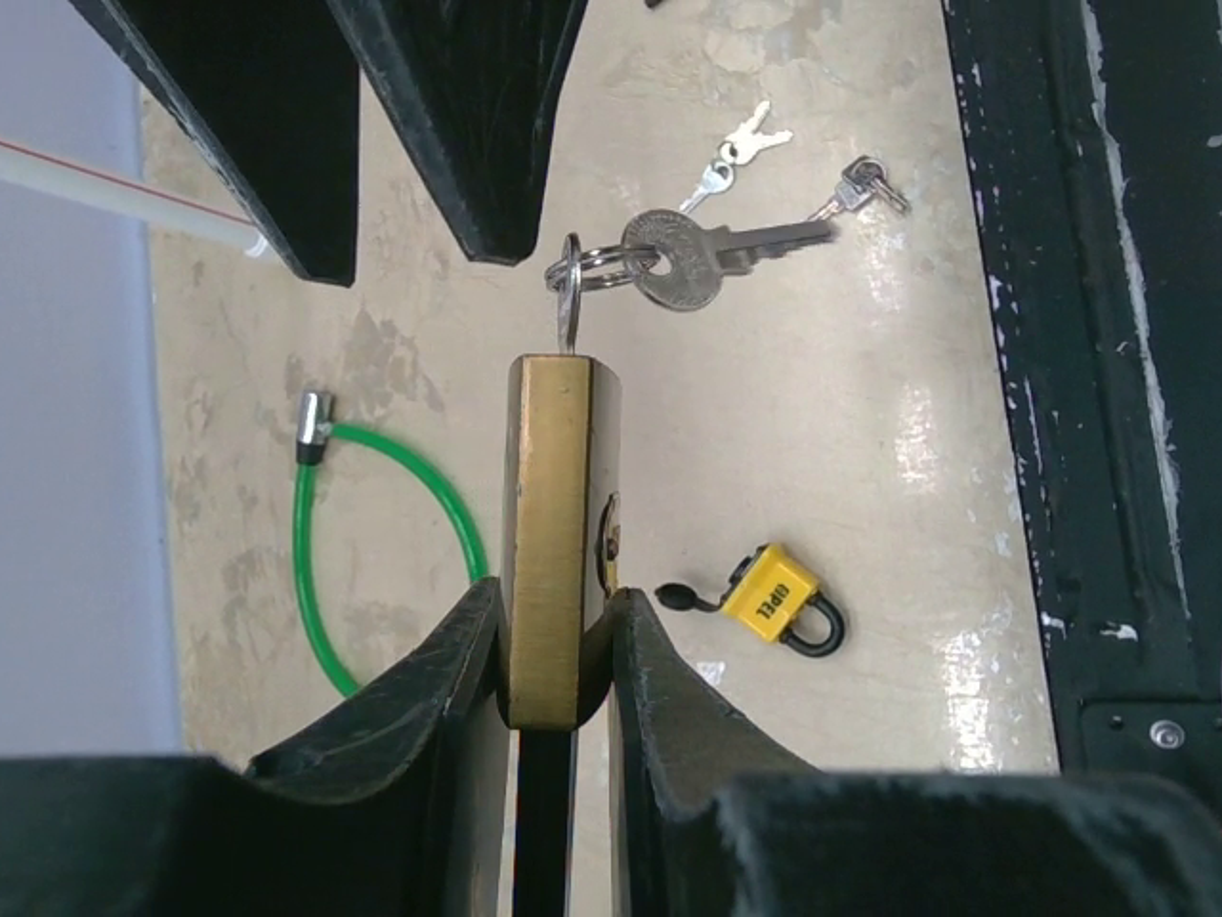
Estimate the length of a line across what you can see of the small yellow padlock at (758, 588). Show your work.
Actual size ≈ 4.6 cm
Edges: (746, 624), (774, 545)
Apparent size = √((774 - 746)² + (624 - 545)²) = 84 px
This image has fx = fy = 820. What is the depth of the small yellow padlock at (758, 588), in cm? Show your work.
Depth = focal length × actual size / apparent size = 820 × 4.6 / 84 = 44.9 cm
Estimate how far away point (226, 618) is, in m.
0.71
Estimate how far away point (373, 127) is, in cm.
63.8
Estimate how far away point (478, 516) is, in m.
0.58
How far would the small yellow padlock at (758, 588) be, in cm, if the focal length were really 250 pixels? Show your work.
Depth = focal length × actual size / apparent size = 250 × 4.6 / 84 = 13.7 cm
